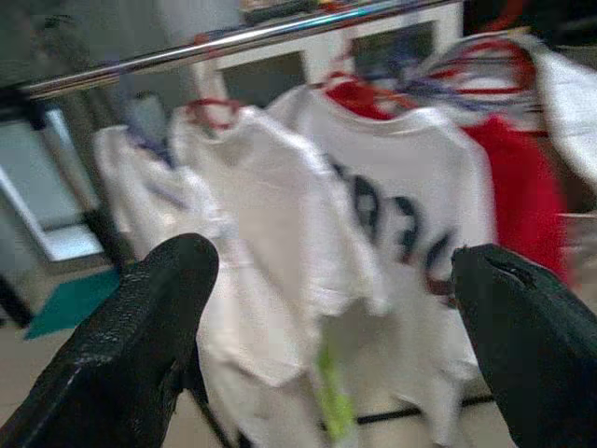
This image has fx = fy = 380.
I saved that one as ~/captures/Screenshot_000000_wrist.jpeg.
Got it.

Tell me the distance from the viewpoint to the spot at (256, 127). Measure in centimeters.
36 centimetres

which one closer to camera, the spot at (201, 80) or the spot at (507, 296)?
The spot at (507, 296)

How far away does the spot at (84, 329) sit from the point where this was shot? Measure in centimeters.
6 centimetres

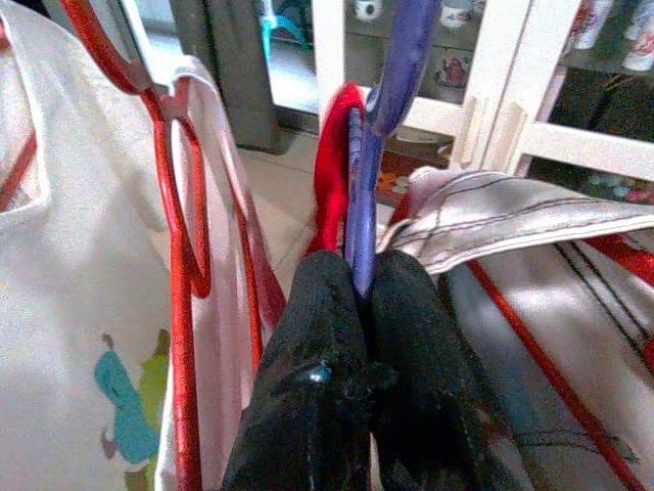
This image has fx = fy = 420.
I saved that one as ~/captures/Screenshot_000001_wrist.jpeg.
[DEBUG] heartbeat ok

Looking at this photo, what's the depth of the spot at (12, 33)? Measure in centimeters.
27 centimetres

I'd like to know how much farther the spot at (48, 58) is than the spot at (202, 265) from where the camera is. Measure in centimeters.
16 centimetres

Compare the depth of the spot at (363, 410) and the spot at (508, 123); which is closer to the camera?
The spot at (363, 410)

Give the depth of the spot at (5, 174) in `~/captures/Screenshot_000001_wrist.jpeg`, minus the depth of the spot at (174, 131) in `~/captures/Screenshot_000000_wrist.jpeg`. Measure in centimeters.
-22 centimetres

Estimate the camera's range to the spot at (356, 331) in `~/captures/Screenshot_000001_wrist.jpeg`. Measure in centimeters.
7 centimetres

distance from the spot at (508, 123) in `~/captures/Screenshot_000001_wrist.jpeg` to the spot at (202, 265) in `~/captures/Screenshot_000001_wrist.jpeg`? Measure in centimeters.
77 centimetres

